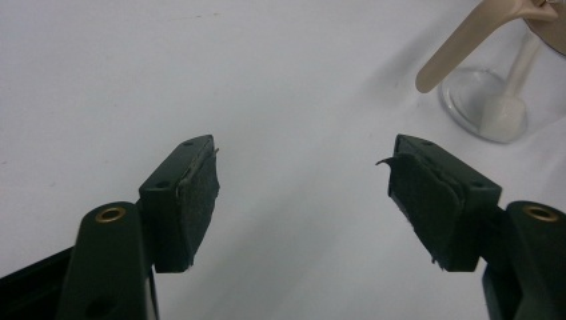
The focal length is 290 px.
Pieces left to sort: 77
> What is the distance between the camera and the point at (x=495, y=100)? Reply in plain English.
Maybe 231 mm.
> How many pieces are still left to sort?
There are 77 pieces left to sort.
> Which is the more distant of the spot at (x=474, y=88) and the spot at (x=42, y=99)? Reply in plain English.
My answer is the spot at (x=474, y=88).
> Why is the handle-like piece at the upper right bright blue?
It isn't blue; it is tan.
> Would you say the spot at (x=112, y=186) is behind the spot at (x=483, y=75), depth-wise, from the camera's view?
No
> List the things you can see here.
Two gripper fingers, a tan handle-like piece, a clear round item with a pale stem, a white surface
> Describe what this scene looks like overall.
An open gripper with two dark, worn-looking fingers reaches over a mostly bare white surface. In the top right corner there is a tan, handle-like piece near a clear round item with a pale stem. Nothing is between the fingers.
